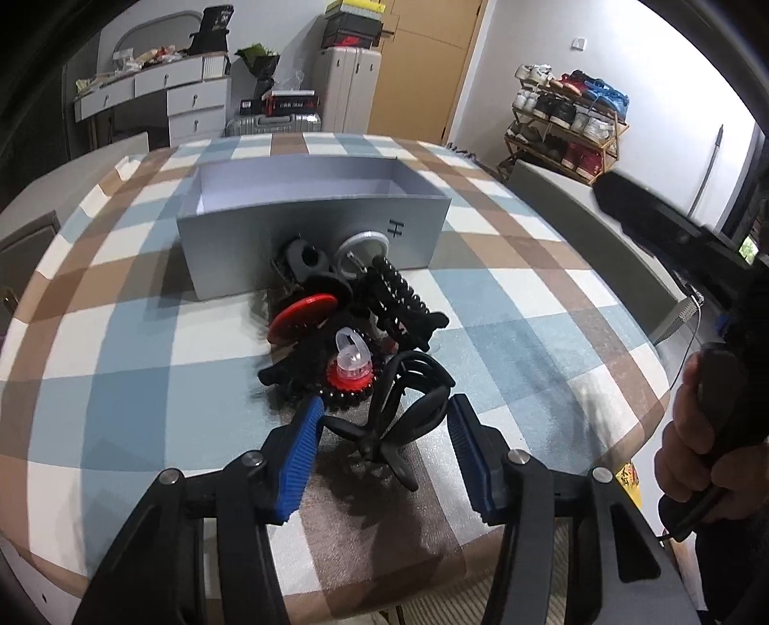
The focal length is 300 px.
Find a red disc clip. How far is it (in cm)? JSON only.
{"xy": [303, 313], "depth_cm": 14.2}
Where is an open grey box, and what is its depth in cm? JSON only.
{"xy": [308, 226], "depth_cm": 16.9}
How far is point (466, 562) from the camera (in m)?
0.102
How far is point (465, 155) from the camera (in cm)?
184.8
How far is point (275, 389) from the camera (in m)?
0.146
